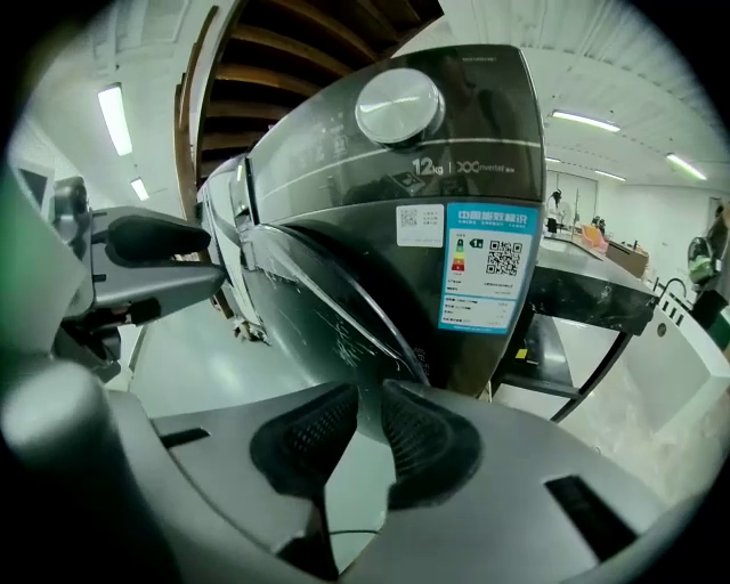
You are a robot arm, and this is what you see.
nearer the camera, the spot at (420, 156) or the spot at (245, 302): the spot at (420, 156)
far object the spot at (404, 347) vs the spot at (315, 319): the spot at (315, 319)
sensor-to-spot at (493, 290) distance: 12.7 cm
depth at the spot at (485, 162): 9.1 cm
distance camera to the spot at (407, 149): 11.3 cm
